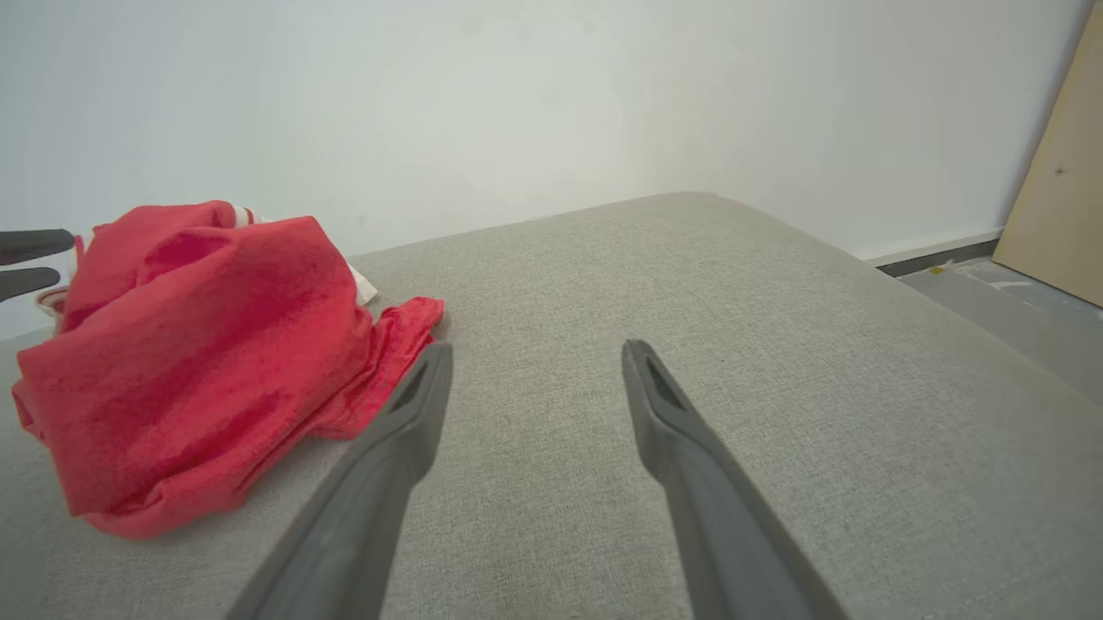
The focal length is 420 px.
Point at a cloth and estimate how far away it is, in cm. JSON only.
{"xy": [220, 356], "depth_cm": 20.0}
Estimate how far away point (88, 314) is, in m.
0.19
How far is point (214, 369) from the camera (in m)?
0.20
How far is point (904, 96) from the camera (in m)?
0.68
